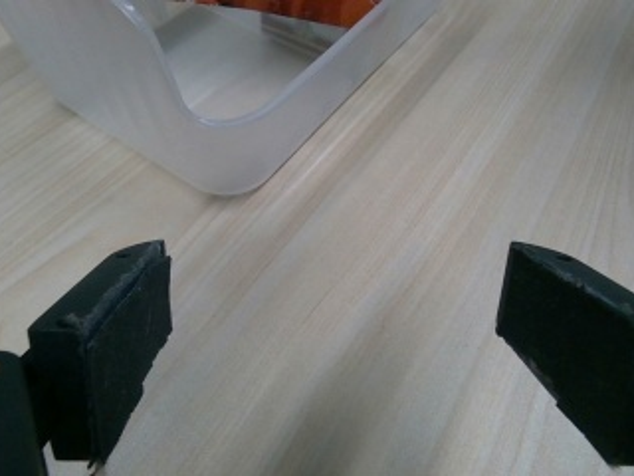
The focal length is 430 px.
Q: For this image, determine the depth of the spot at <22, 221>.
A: 17.4 cm.
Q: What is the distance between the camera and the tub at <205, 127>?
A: 13.7 cm.
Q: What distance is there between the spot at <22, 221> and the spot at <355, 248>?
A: 14.0 cm.
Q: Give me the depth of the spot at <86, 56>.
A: 14.5 cm.
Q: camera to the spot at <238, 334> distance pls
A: 15.5 cm.
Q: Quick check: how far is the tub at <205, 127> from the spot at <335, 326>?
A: 8.3 cm.
